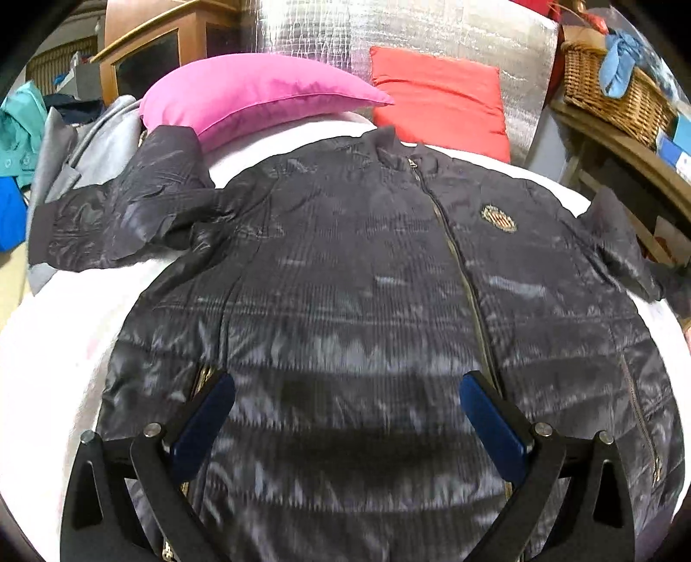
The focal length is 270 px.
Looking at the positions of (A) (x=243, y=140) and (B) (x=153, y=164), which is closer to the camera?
(B) (x=153, y=164)

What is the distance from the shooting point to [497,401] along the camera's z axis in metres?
0.078

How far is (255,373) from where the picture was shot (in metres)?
0.132

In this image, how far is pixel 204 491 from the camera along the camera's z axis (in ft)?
0.281

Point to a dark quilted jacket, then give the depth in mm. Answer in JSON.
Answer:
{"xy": [345, 281], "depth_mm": 177}

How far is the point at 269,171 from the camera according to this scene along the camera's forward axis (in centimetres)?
29.7

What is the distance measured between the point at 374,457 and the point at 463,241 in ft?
0.623

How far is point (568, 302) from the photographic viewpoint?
172 millimetres

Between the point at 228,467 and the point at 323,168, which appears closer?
the point at 228,467

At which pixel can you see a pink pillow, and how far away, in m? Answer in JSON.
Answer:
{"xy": [254, 94], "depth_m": 0.272}

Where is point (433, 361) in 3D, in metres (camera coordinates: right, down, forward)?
(0.050, 0.037, 0.141)

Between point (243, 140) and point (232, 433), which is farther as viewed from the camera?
point (243, 140)

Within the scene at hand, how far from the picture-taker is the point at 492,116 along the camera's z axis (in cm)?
53.8

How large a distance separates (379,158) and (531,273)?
266 millimetres

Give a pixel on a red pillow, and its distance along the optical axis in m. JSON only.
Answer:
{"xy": [436, 99], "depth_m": 0.533}

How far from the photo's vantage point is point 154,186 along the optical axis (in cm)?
18.7

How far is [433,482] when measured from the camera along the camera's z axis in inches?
3.86

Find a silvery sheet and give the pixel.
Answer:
(431,30)

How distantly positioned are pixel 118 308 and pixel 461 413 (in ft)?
0.892

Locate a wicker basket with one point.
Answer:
[584, 75]

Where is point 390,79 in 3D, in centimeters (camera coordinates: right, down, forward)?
(12.4, -59.5, 54.8)

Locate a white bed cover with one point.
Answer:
(56, 346)

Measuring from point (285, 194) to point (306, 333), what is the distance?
17.9 centimetres
